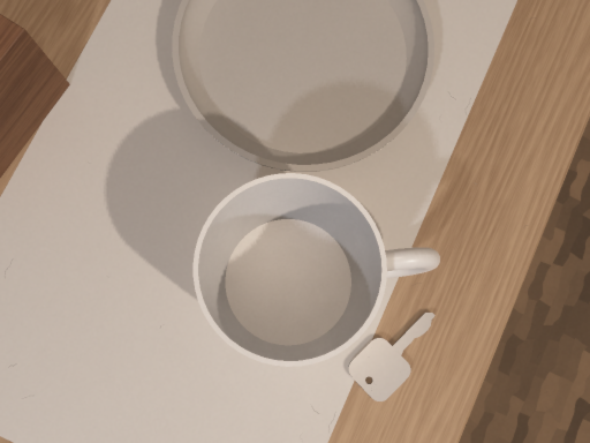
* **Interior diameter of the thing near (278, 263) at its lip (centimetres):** 8.1
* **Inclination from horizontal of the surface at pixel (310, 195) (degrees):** 86
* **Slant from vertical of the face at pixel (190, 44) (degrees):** 53
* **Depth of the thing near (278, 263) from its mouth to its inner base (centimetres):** 6.6
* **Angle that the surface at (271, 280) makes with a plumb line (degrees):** 90
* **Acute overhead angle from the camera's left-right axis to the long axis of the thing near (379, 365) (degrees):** 44
